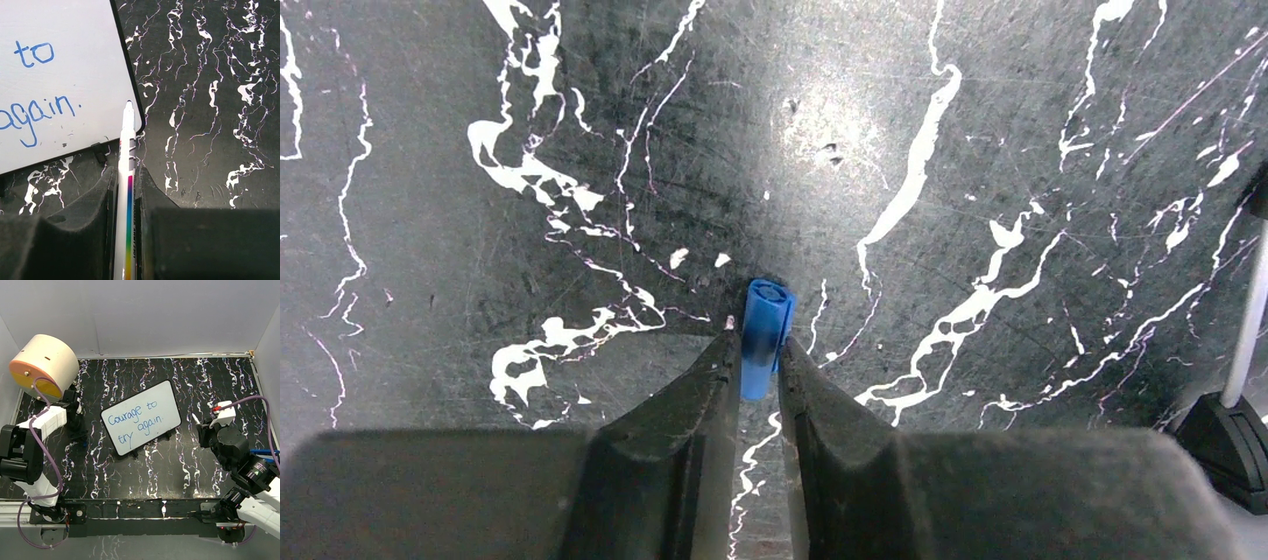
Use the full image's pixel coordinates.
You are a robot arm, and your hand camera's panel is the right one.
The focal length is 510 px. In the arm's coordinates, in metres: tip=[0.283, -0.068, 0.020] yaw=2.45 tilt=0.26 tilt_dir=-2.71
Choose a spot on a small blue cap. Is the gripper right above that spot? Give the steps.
Small blue cap: at (766, 306)
Where the gripper would land: (756, 344)
Error right in the image ≈ 0.002 m
Error up in the image ≈ 0.016 m
Image right, in the arm's axes = (cos(yaw), sin(yaw)) = (cos(2.45), sin(2.45)) = (-0.770, 0.638)
Image up, in the arm's axes = (-sin(yaw), cos(yaw)) = (-0.638, -0.770)
Move = error right × image right + error up × image up = 0.002 × (-0.770, 0.638) + 0.016 × (-0.638, -0.770) = (-0.012, -0.011) m
New position = tip + move = (0.283, -0.068) + (-0.012, -0.011) = (0.271, -0.079) m
Distance to move = √((-0.012)² + (-0.011)²) = 0.016 m
Lined up (within 0.02 m)? 0.016 < 0.02, so yes
